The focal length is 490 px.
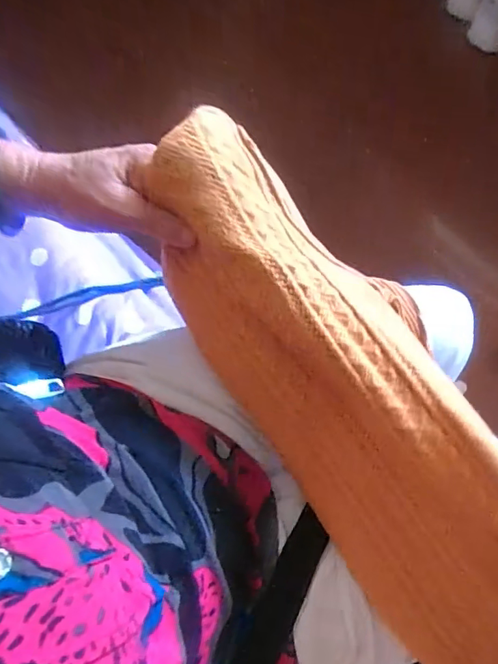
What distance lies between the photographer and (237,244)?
1.158 feet

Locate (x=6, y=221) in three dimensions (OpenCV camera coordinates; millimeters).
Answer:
(-156, -66, 418)

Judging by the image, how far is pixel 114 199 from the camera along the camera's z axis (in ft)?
1.267

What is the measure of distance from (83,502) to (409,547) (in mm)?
214

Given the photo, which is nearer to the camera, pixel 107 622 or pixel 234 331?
pixel 107 622

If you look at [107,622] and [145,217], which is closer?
[107,622]

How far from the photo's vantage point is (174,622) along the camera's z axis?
27.1 centimetres

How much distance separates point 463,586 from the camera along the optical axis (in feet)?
0.967

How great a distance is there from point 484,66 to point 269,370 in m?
1.220

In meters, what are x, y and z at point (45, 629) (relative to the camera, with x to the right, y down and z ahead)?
(-0.075, 0.117, 0.194)

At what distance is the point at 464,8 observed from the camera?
3.954 ft

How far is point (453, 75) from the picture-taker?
4.171 ft

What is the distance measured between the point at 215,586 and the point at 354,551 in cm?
10.6

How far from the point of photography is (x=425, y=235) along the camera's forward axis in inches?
55.14

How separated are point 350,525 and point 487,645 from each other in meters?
0.133

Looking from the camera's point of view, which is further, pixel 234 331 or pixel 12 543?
pixel 234 331

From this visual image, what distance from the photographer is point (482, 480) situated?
0.264 metres

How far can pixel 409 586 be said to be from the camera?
0.316 metres

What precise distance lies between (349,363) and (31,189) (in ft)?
0.815

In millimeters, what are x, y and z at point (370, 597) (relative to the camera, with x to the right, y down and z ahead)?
(94, 205, 333)

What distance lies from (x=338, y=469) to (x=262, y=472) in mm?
85
